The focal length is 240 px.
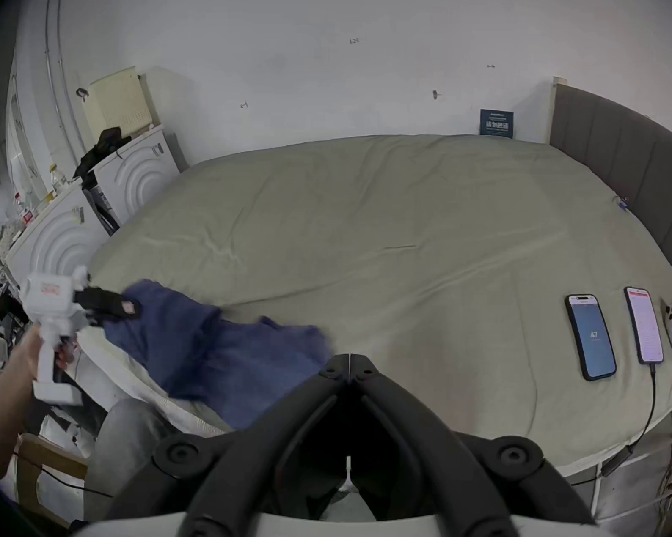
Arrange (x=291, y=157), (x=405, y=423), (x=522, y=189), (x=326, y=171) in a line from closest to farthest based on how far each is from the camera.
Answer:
(x=405, y=423), (x=522, y=189), (x=326, y=171), (x=291, y=157)

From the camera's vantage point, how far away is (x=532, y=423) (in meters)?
0.186

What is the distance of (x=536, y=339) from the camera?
25.4 cm

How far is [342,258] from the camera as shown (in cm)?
43.6

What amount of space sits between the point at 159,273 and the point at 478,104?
137.7 centimetres

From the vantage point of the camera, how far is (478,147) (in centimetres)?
72.1

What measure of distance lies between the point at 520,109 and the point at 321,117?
0.995 meters

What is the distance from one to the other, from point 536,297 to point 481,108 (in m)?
1.001

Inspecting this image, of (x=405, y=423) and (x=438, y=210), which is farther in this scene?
(x=438, y=210)

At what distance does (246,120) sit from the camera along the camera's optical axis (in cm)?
111.2

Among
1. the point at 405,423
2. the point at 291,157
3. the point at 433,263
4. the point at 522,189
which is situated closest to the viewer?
the point at 405,423

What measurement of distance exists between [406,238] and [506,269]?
0.195m

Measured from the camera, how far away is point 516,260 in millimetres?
349

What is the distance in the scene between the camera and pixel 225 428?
258mm

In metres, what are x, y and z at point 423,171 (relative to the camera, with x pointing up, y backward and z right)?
(0.280, -0.625, 0.252)

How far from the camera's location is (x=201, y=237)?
0.588 meters

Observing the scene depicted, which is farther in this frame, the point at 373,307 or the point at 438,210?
the point at 438,210

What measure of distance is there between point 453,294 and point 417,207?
0.795 feet

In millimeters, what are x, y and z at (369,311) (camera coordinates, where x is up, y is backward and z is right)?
(-65, -352, 49)

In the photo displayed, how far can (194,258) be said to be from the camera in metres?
0.529

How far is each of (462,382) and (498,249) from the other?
0.845ft

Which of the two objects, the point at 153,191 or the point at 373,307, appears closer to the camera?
the point at 373,307

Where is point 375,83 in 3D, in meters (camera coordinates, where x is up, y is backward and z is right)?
(0.833, -0.858, 0.169)
